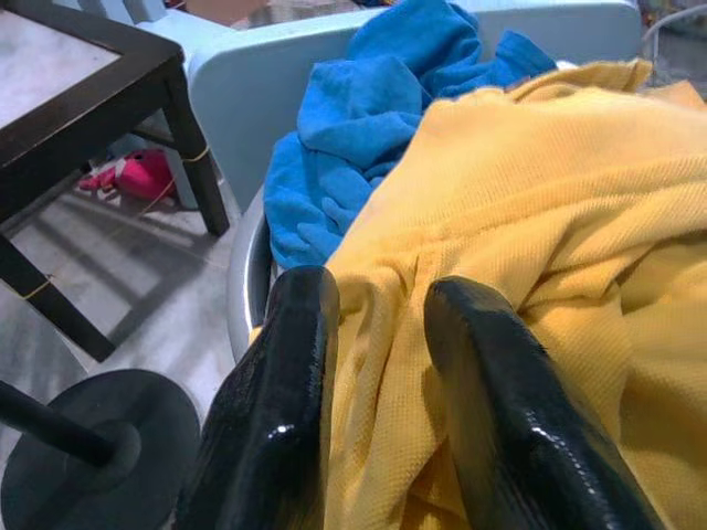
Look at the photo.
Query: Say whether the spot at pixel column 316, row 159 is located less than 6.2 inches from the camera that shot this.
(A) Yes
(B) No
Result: (B)
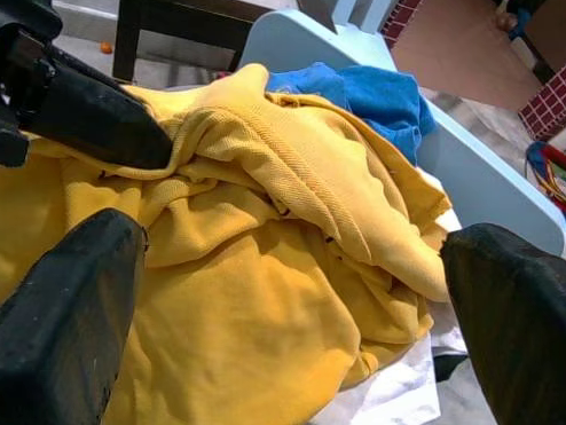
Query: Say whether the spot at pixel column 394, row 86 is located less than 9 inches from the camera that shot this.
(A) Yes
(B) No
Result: (B)
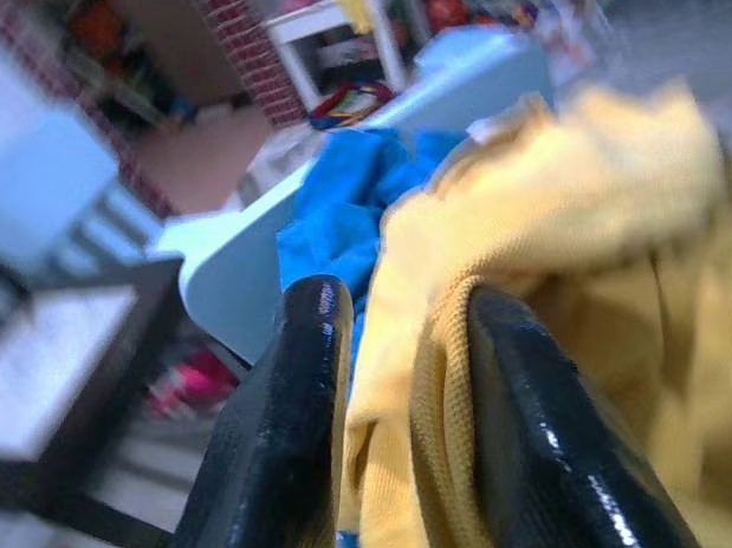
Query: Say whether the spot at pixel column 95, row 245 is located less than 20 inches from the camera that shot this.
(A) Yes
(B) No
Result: (B)
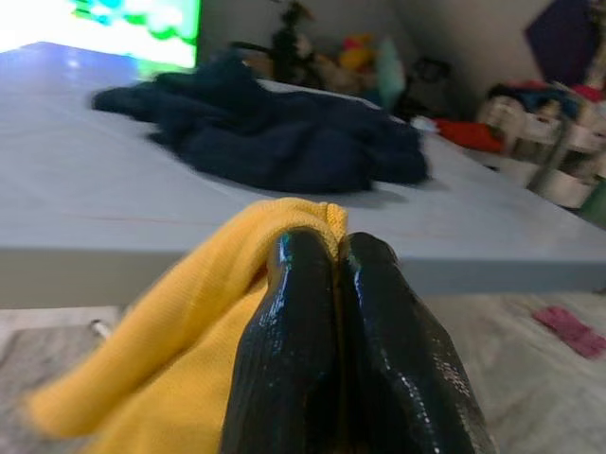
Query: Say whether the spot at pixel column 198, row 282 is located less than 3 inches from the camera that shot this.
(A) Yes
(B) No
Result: (B)
